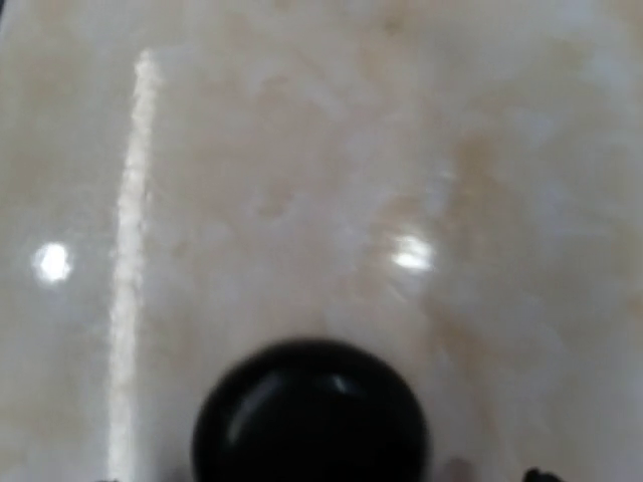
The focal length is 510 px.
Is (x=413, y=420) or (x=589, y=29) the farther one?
(x=589, y=29)

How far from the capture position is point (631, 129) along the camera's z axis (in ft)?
0.42

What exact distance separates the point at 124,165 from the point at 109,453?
0.226 ft

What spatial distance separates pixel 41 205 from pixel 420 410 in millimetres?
103

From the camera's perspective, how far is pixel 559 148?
0.411 ft

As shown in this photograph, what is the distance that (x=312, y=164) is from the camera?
12.1cm

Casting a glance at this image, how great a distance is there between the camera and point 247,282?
117mm

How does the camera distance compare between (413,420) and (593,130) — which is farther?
(593,130)

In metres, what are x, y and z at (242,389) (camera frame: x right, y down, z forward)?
(-0.015, 0.030, 0.102)

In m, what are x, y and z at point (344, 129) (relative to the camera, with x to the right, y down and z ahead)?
(0.007, -0.027, 0.122)

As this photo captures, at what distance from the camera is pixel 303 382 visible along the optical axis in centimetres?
10.2

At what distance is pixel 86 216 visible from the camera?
0.12 meters

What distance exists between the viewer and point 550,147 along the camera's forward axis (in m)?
0.12

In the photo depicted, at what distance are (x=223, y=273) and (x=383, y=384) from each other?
0.04 metres

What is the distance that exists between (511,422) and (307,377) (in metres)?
0.05

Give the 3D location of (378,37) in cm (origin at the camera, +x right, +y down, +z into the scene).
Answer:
(1.6, -5.2, 12.6)

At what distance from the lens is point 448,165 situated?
12.3 cm

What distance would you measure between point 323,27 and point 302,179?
40mm

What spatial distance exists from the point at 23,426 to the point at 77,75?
88 mm

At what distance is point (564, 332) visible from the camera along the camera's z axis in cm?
12.0
